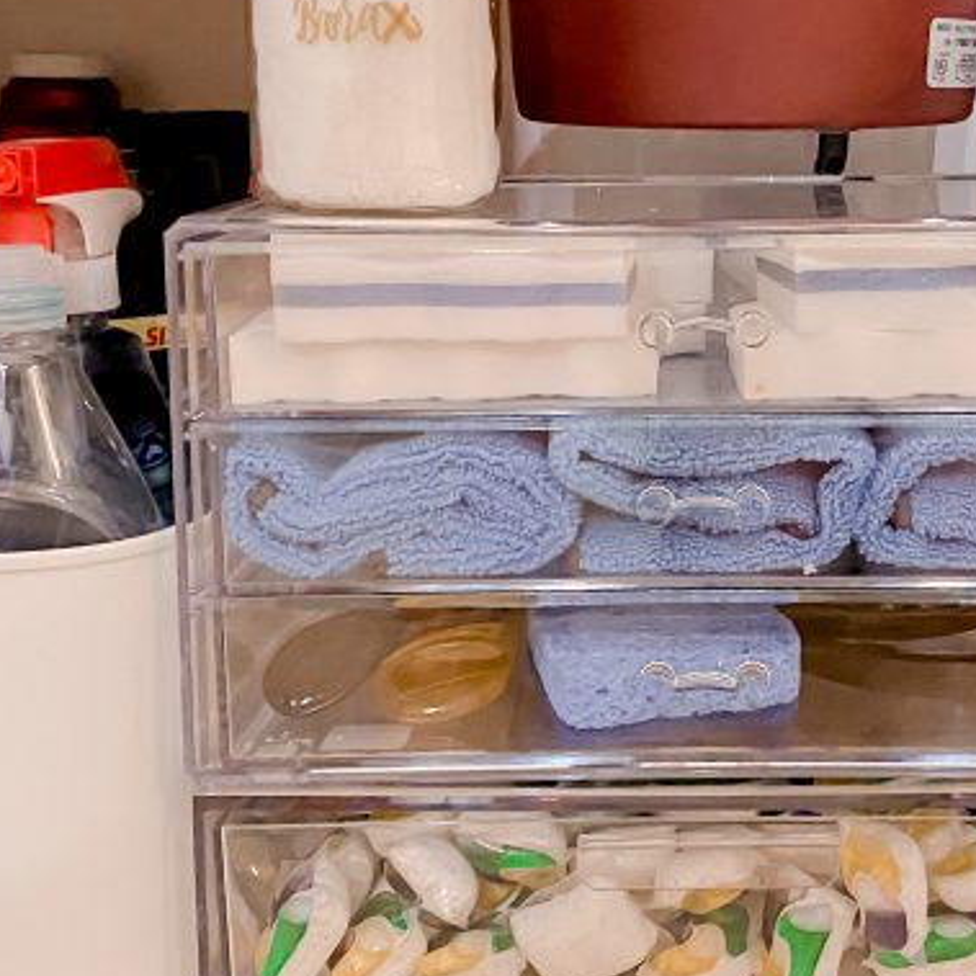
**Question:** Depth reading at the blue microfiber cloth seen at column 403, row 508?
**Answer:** Approximately 785 mm.

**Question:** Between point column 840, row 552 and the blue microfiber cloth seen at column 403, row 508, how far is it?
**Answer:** About 131 mm apart.

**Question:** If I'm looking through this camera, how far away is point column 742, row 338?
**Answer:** Estimated at 789 mm.

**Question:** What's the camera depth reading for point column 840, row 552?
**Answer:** It's 795 mm away.

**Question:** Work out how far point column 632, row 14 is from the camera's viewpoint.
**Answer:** Estimated at 889 mm.

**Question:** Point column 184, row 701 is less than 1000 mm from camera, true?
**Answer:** yes

